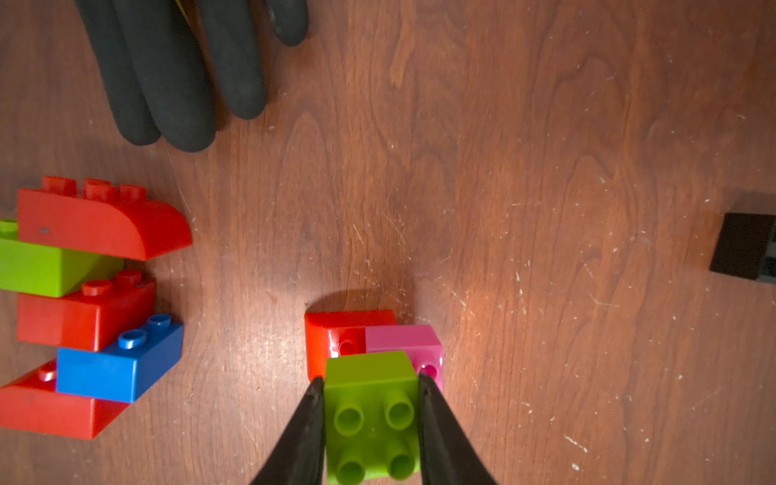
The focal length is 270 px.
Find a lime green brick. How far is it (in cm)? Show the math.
Location: (370, 386)
Opposite edges: (325, 420), (418, 416)
Apparent size = √((418 − 325)² + (420 − 416)²) = 93 px
Real size ≈ 2.8 cm
Depth = focal length × real size ÷ apparent size = 270 × 2.8 ÷ 93 = 8.1 cm
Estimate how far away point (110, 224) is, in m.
0.11
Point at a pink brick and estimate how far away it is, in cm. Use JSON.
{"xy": [413, 339], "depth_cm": 12.3}
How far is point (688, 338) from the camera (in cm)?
16.9
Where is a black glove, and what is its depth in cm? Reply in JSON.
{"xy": [141, 37], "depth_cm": 10.7}
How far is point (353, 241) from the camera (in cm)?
14.6
